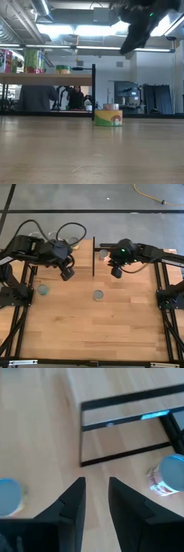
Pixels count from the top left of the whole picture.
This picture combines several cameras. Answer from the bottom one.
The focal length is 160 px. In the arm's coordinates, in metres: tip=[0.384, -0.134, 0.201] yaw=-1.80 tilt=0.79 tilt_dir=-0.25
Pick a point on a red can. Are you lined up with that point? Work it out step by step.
Red can: at (177, 475)
Where the gripper would land if it went straight down: (85, 515)
Offset right in the image: about 0.152 m
Offset up in the image: about 0.059 m
Image right, in the arm's axes = (cos(yaw), sin(yaw)) = (cos(-1.80), sin(-1.80)) = (-0.227, -0.974)
Image up, in the arm's axes = (-sin(yaw), cos(yaw)) = (0.974, -0.227)
Move = offset right * image right + offset up * image up = 0.152 * (-0.227, -0.974) + 0.059 * (0.974, -0.227) = (0.023, -0.161) m
Goal = tip + move = (0.384, -0.134) + (0.023, -0.161) = (0.407, -0.295) m
Length of the move = sqrt(0.023^2 + (-0.161)^2) = 0.163 m
Lined up (within 0.02 m)? 0.163 >= 0.02, so no
